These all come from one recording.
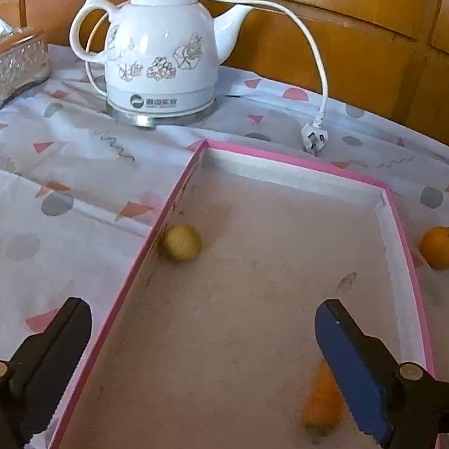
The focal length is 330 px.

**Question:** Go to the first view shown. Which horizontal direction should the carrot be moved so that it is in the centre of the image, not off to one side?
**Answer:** Left.

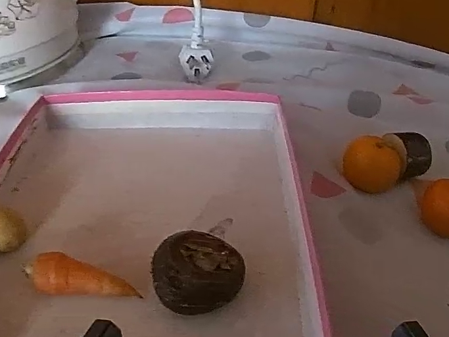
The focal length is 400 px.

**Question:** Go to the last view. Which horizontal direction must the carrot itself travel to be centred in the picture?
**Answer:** Right.

